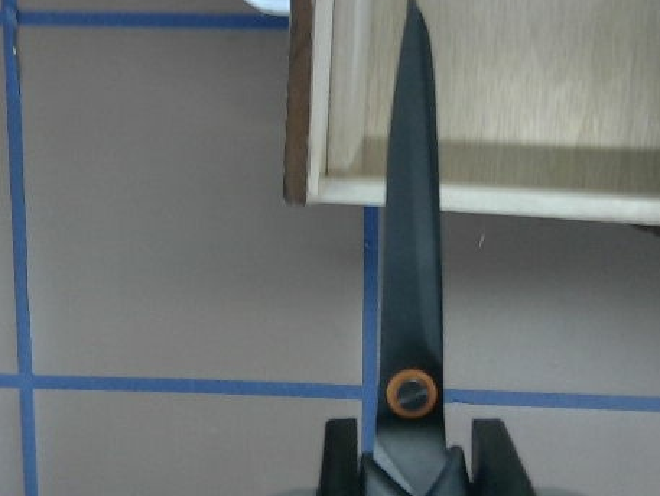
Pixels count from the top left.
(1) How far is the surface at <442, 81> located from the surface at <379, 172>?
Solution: 2.1 inches
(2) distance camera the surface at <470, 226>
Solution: 17.0 inches
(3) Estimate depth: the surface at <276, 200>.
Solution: 17.5 inches
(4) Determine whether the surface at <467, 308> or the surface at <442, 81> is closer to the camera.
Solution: the surface at <442, 81>
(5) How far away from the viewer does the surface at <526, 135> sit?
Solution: 12.0 inches
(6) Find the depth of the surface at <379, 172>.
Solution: 11.8 inches
